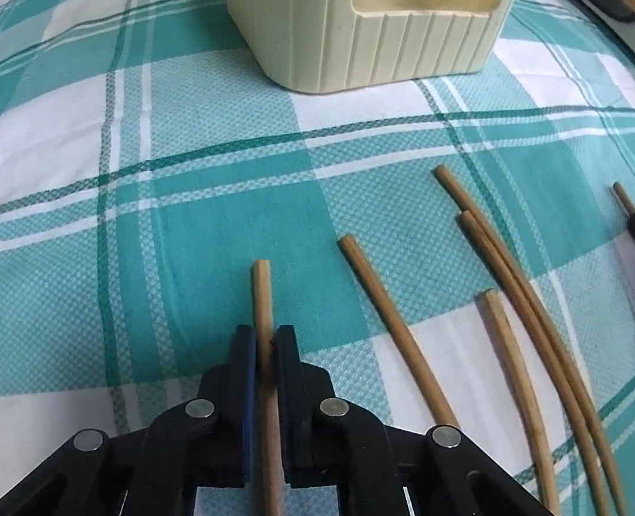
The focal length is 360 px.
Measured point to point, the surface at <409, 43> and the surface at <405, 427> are 18 cm apart.
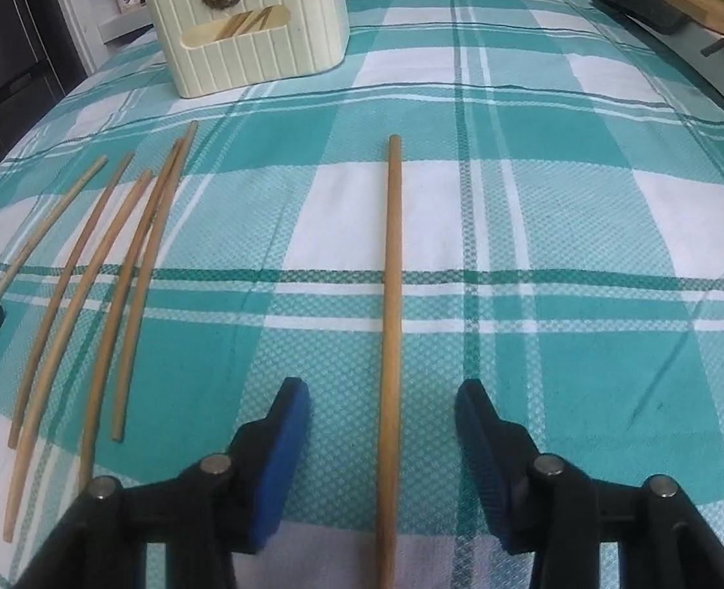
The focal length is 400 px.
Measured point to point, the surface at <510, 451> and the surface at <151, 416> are 13 cm apart.
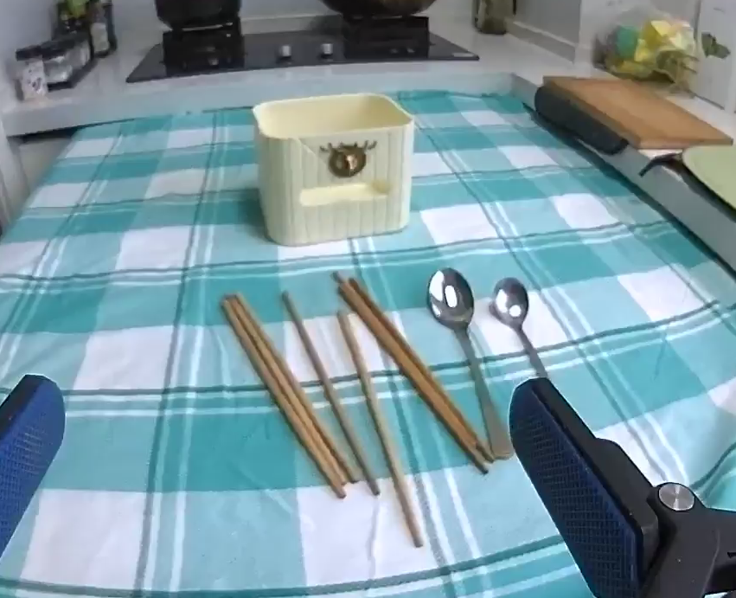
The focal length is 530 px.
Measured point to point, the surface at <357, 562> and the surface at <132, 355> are 26 cm apart.
